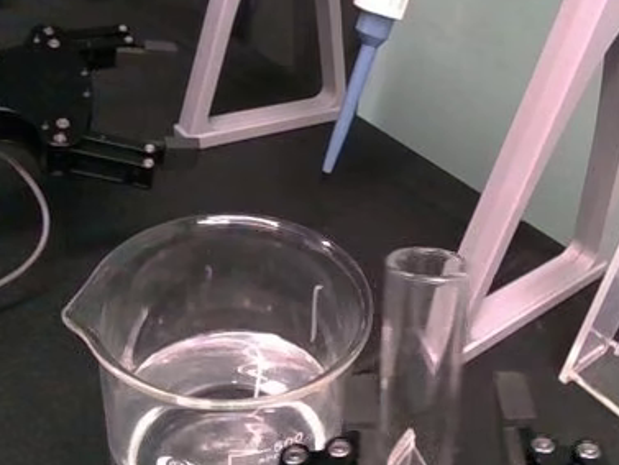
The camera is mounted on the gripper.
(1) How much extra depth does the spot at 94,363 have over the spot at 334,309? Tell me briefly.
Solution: Roughly 10.3 cm.
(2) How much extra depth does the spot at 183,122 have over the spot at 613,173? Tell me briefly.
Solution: Roughly 16.5 cm.
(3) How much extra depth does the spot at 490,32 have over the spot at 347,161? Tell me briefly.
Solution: Roughly 27.2 cm.
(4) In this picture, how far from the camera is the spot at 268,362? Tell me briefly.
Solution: Roughly 26.6 cm from the viewpoint.
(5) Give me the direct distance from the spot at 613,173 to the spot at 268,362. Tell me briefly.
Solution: approx 24.6 cm
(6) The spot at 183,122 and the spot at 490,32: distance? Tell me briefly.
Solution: Best guess: 48.1 cm.
